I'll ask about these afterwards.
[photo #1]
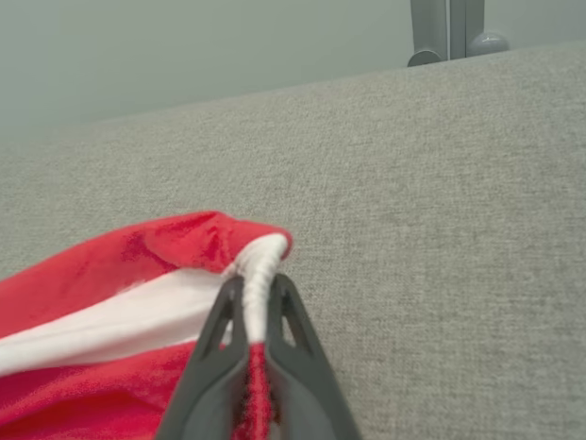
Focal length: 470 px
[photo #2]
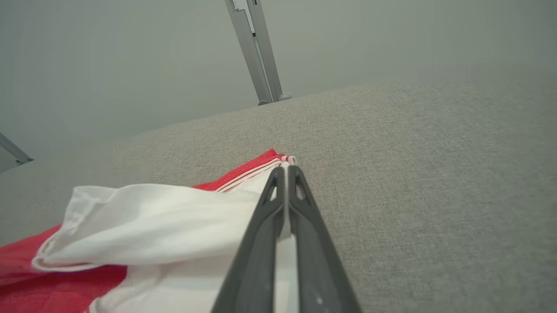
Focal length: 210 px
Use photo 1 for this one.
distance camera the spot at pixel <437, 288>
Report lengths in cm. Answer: About 14.8 centimetres.
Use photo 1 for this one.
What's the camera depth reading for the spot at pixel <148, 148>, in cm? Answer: About 27.8 centimetres.
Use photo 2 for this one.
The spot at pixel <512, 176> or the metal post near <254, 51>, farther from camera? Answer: The metal post near <254, 51>.
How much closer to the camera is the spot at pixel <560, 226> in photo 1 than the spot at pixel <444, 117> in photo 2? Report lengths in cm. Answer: 5.2 centimetres.
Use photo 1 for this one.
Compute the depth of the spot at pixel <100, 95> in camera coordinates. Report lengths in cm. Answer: About 66.5 centimetres.
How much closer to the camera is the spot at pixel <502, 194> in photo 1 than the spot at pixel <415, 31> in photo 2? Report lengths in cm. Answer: 32.6 centimetres.
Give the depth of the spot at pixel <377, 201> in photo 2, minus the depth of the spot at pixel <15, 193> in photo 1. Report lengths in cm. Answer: -12.1 centimetres.
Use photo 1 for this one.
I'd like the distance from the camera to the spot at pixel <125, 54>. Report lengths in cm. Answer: About 61.5 centimetres.
